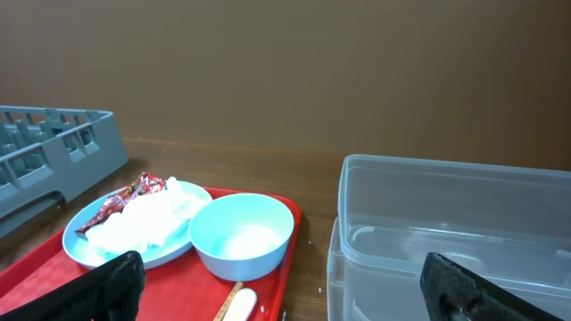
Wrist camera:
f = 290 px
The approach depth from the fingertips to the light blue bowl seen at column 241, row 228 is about 240 millimetres.
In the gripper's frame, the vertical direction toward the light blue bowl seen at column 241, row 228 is down.
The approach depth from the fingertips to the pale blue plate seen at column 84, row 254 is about 190 millimetres.
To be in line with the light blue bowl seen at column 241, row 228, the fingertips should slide 57 millimetres left.
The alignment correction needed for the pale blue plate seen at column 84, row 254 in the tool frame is 238 millimetres left and 174 millimetres down.
